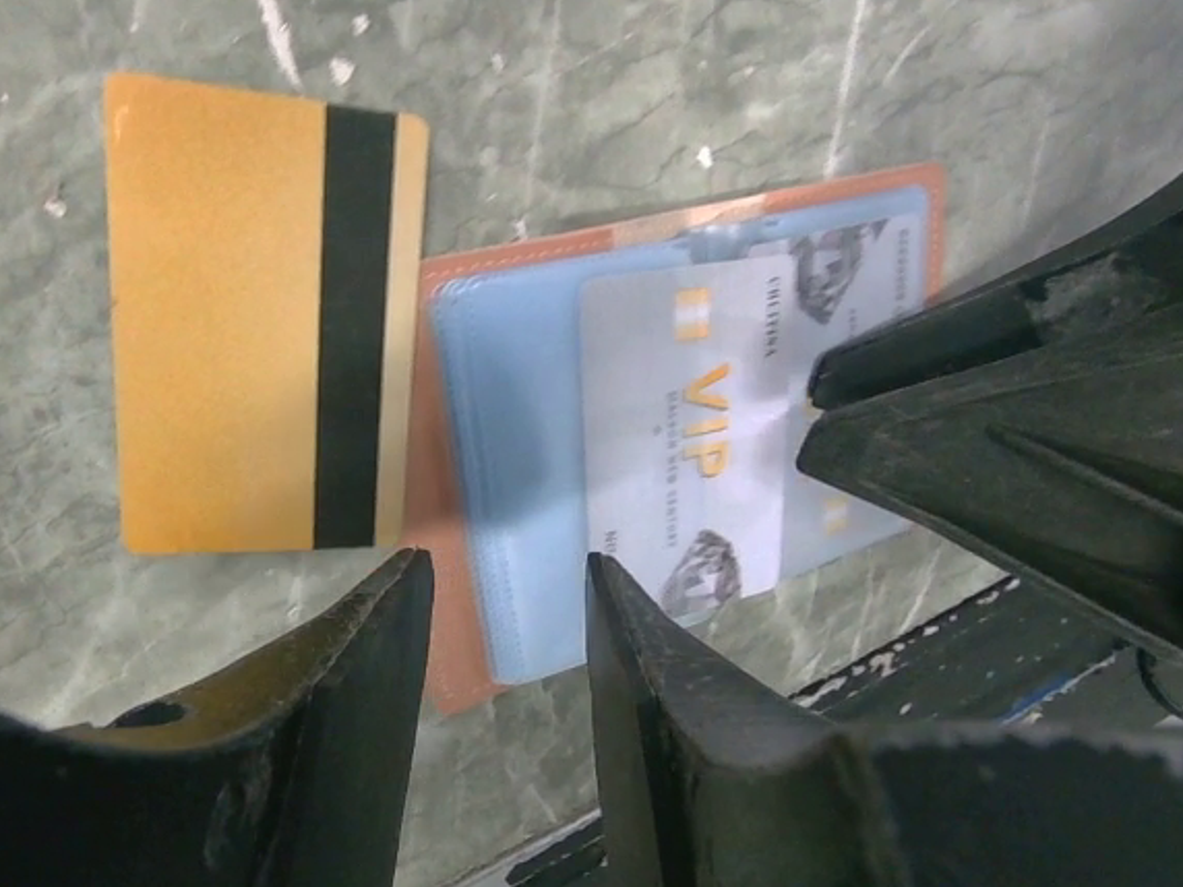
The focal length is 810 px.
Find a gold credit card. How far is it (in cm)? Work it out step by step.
Location: (263, 209)
Edges: (265, 94), (265, 548)
Apparent size = 548 - 94 = 454 px
Physical size: about 8.5 cm
Distance from the camera = focal length * physical size / apparent size = 810 * 8.5 / 454 = 15.2 cm
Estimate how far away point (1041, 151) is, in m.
0.225
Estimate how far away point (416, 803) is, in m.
0.204
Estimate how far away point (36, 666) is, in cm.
15.4
